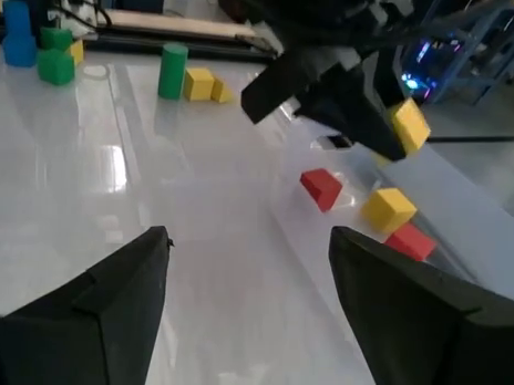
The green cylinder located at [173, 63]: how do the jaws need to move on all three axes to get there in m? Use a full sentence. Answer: To touch the green cylinder located at [173, 63], the robot must shift its gripper 0.057 m to the left, 0.041 m up and 0.370 m forward.
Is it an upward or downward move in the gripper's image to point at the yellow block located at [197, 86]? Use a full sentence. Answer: To be aimed dead at the yellow block located at [197, 86], I should move in my camera view up.
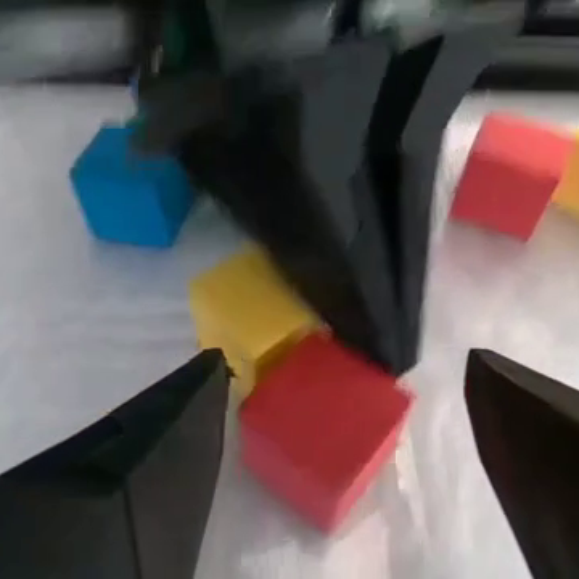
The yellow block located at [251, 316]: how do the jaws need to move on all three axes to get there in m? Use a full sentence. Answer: To touch the yellow block located at [251, 316], the robot must shift its gripper 0.020 m to the left, 0.007 m up and 0.016 m forward.
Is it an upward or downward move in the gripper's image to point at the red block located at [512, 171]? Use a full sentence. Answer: To be aimed dead at the red block located at [512, 171], I should move in my camera view up.
